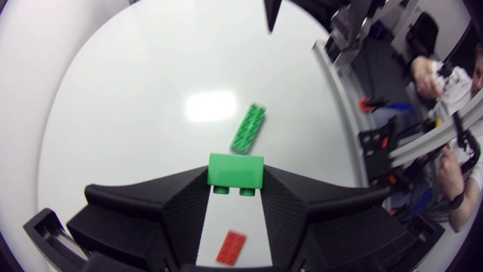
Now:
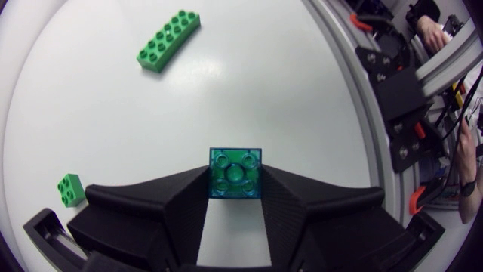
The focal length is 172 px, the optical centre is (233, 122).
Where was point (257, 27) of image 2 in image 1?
[300, 118]
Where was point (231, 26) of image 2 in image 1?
[284, 117]
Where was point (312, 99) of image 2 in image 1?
[330, 167]
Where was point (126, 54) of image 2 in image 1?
[212, 135]
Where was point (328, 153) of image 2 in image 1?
hidden
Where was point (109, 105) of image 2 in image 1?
hidden
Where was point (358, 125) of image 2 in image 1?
[354, 178]
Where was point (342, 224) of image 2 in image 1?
on the gripper
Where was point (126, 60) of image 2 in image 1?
[214, 140]
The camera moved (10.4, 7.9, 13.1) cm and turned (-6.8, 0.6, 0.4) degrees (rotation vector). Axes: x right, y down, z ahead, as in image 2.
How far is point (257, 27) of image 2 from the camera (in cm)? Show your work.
Match in image 1: (300, 118)
Lens distortion: too large to triangulate
Depth by eye ≈ 20.9 cm
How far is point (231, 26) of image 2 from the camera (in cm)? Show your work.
Match in image 1: (284, 117)
Lens distortion: too large to triangulate
Depth by eye ≈ 20.7 cm
